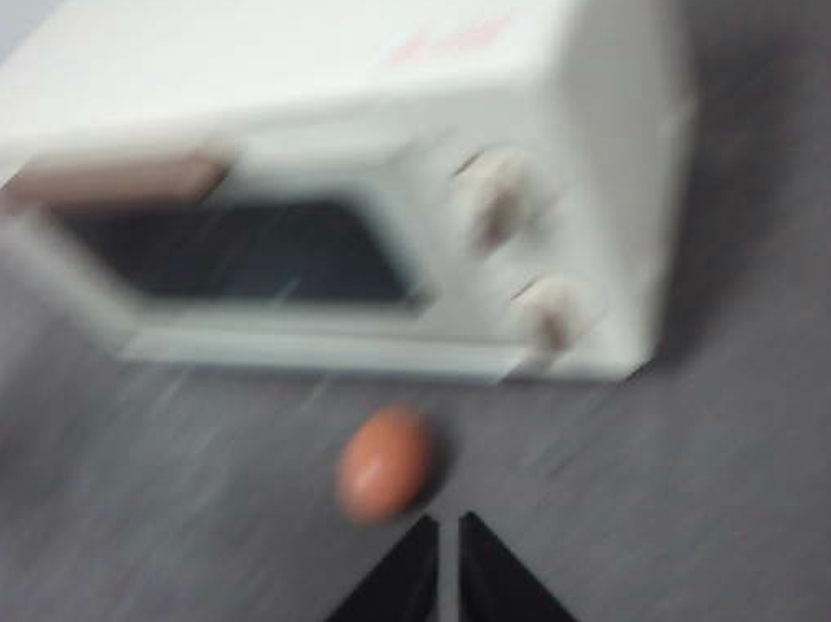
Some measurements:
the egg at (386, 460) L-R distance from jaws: left: 1.2 in
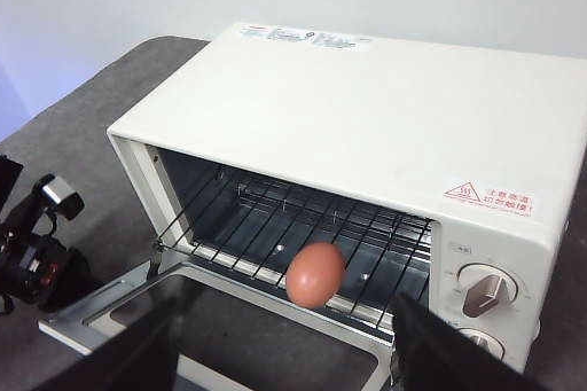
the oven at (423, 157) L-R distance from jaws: right: 3.7 in
